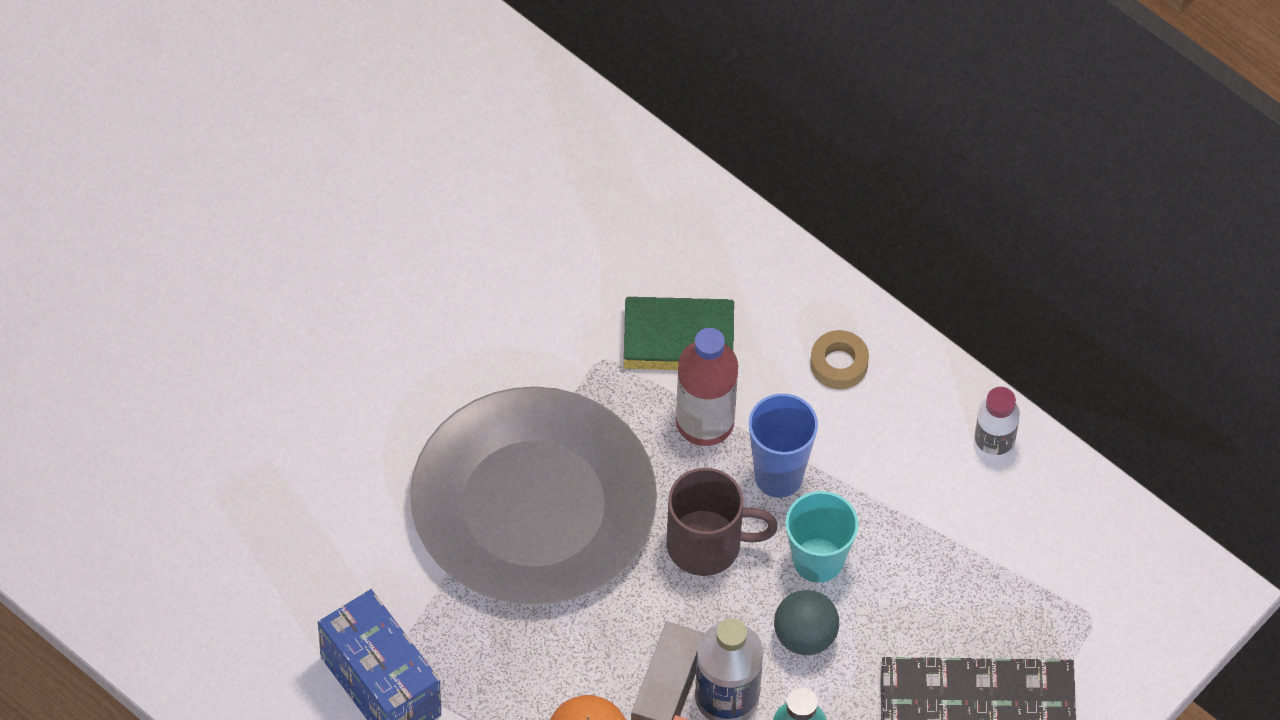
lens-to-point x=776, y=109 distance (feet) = 19.0
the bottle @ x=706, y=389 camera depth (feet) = 17.5
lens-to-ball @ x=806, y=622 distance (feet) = 17.2
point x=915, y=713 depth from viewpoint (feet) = 17.2
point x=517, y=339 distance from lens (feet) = 18.0
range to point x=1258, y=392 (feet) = 17.9
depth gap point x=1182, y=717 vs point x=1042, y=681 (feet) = 2.7
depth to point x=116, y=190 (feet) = 18.3
